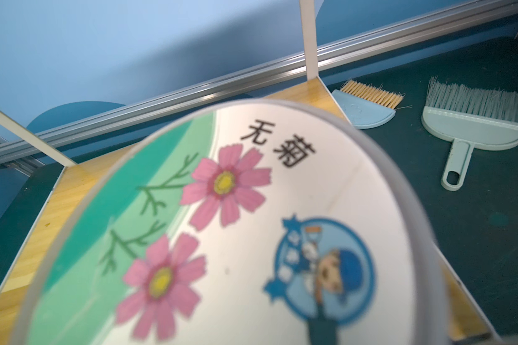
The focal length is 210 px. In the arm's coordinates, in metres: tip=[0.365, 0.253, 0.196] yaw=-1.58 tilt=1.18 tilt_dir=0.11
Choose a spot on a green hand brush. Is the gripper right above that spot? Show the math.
Green hand brush: at (474, 117)
Going straight down, the gripper lands at: (305, 336)
Offset right in the picture ~ 0.279 m
Offset up in the picture ~ 0.238 m
Picture right, in the arm's axes = (cos(yaw), sin(yaw)) = (cos(-1.58), sin(-1.58)) = (-0.009, -1.000)
Picture up, in the arm's axes = (-sin(yaw), cos(yaw)) = (1.000, -0.009)
Move = offset right * picture right + offset up * picture up = 0.279 * (-0.009, -1.000) + 0.238 * (1.000, -0.009) = (0.235, -0.281) m
Goal = tip + move = (0.365, 0.253) + (0.235, -0.281) = (0.600, -0.028) m
Length of the move = sqrt(0.235**2 + (-0.281)**2) = 0.366 m
Lined up (within 0.02 m)? 0.366 >= 0.02, so no
